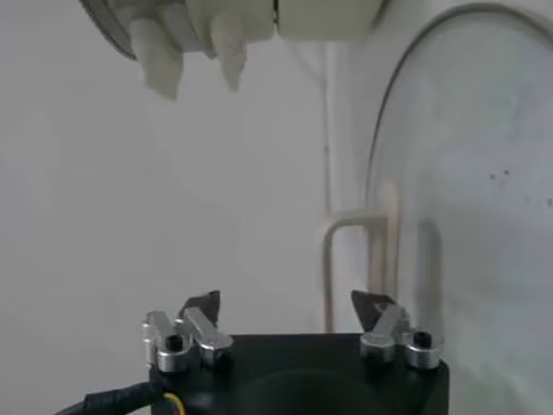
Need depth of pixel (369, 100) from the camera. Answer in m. about 0.370 meters
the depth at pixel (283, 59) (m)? about 0.613 meters
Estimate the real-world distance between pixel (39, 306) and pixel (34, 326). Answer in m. about 0.038 meters
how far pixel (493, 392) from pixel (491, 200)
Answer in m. about 0.091 meters
